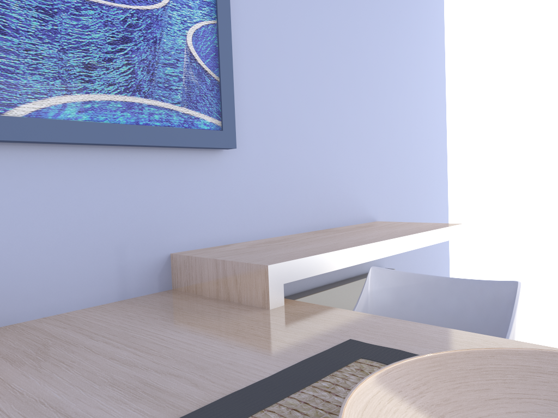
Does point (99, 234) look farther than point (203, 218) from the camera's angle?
No

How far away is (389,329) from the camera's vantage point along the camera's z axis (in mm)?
1102

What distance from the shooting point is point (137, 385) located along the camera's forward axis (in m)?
0.85

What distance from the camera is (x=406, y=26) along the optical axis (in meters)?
2.78

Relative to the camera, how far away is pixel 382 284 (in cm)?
149

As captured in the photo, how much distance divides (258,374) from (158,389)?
6.9 inches

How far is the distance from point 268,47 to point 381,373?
1587 millimetres

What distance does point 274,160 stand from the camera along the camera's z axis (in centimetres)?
199

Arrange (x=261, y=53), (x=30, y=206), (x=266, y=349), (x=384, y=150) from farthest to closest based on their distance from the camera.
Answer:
(x=384, y=150), (x=261, y=53), (x=30, y=206), (x=266, y=349)

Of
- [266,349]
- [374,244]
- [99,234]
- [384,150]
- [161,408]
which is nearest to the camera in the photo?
[161,408]

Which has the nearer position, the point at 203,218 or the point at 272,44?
the point at 203,218

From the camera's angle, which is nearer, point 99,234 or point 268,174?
point 99,234

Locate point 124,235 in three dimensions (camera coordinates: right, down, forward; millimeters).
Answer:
(-480, 82, 1502)

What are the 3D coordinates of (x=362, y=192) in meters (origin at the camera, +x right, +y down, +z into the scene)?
(0.43, -0.08, 2.47)

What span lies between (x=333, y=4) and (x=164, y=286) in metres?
1.53

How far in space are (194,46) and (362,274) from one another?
4.57ft

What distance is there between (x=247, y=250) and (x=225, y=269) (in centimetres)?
21

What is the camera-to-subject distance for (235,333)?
111cm

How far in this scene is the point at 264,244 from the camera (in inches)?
70.1

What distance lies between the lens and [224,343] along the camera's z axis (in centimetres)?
105

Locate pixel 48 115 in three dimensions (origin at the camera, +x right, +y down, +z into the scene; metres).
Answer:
(-0.60, -0.24, 1.27)

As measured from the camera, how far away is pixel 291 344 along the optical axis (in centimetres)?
102

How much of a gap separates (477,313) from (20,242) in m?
1.24
